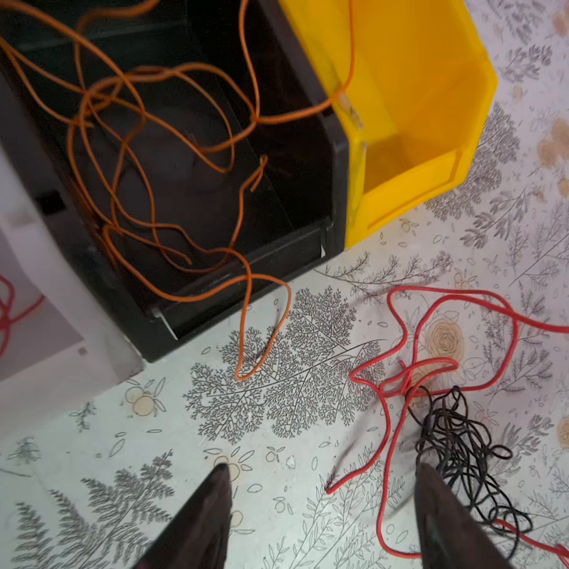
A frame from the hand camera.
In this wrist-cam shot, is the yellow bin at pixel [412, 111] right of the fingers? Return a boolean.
True

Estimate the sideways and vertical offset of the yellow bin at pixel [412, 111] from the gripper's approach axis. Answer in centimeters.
6.7 centimeters right, 9.8 centimeters up.

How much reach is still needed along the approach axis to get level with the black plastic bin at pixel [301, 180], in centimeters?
About 12.6 centimeters.

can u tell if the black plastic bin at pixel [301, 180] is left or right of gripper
Left.

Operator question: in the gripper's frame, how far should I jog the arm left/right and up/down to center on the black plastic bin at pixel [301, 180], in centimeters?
1.1 centimeters left, 6.3 centimeters up.

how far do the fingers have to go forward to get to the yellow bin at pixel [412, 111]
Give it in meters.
About 0.200 meters.

